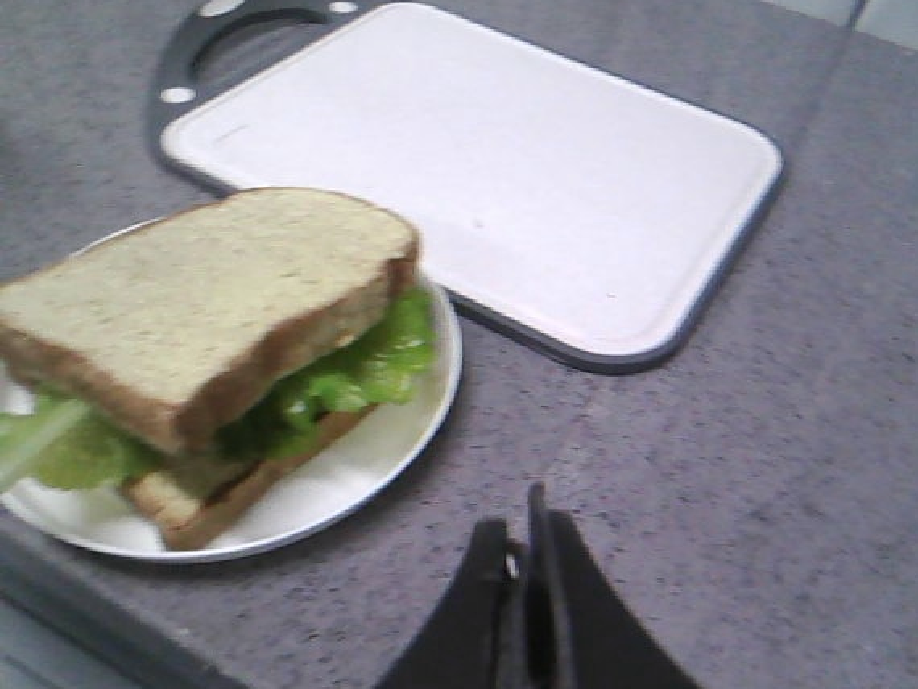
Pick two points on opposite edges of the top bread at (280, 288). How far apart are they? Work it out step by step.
Physical size: about 13.8 cm
Edge pixels: (59, 386), (414, 230)
Size in the image = sqrt((414 - 59)^2 + (386 - 230)^2) = 388 px
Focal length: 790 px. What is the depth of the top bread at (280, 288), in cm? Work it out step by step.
Distance = focal length * physical size / size in the image = 790 * 13.8 / 388 = 28.1 cm
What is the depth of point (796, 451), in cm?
34.5
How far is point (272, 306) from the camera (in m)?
0.27
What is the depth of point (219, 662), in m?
0.26
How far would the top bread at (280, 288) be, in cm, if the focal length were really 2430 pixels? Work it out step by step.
Distance = focal length * physical size / size in the image = 2430 * 13.8 / 388 = 86.4 cm
